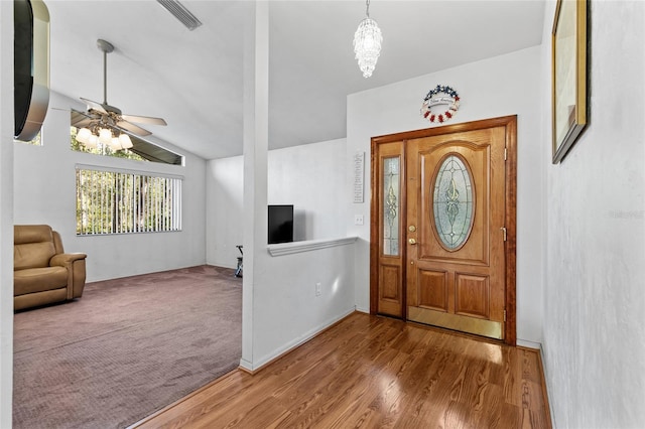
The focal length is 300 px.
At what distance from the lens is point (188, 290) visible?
4762 mm

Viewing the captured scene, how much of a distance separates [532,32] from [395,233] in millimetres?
2140

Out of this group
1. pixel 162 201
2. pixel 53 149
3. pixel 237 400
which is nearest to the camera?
pixel 237 400

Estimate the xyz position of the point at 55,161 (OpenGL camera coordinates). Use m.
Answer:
(-4.38, 0.87, -4.97)

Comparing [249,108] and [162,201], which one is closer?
[249,108]

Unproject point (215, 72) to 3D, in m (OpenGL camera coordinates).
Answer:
(-1.31, 1.74, -3.70)

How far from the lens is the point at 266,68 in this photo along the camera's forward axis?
7.90 ft

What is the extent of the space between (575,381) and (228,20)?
3.50 metres

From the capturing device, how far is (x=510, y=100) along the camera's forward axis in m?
2.76

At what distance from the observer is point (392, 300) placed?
11.2 feet

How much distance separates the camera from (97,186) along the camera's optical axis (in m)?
5.52

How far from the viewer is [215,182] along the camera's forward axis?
7023 millimetres

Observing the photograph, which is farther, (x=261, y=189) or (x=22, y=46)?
(x=261, y=189)

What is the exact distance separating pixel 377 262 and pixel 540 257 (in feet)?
5.05

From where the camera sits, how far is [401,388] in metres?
2.07

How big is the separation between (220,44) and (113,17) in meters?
1.08

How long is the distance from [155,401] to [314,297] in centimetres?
147

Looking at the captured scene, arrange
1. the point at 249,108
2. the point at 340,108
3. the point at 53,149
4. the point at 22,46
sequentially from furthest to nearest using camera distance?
the point at 53,149, the point at 340,108, the point at 249,108, the point at 22,46

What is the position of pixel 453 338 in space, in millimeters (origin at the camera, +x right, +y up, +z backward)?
(1239, -1182, -2877)

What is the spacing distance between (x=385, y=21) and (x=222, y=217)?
214 inches

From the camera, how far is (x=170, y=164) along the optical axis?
6.53 m

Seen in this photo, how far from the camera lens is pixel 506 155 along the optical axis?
2.78 meters

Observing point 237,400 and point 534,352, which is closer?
point 237,400
